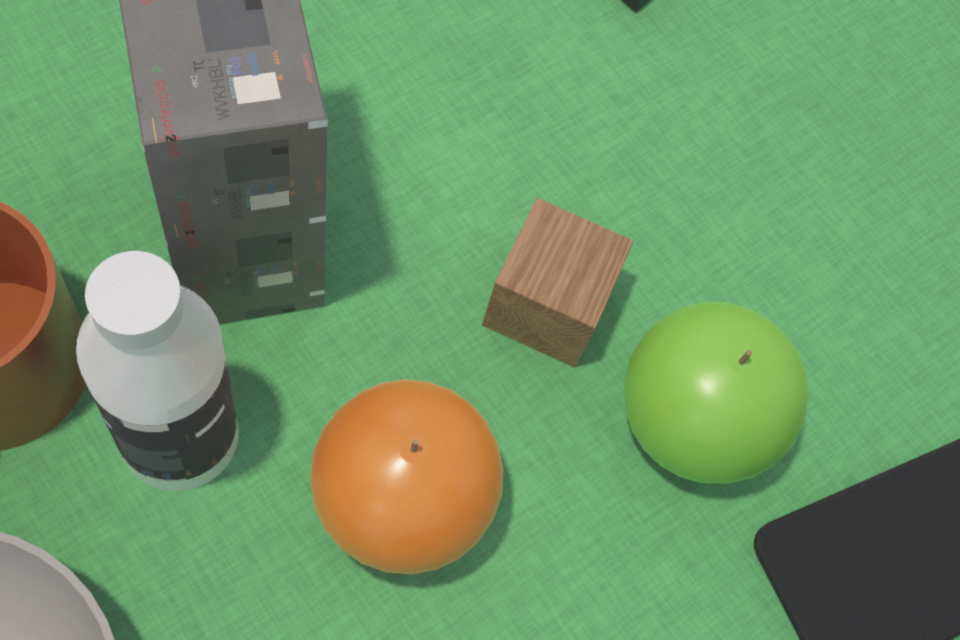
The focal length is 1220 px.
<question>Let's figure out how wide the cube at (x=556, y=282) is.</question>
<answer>47 mm</answer>
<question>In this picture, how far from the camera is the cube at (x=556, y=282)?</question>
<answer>533 mm</answer>
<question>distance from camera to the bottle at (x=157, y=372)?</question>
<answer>418 mm</answer>
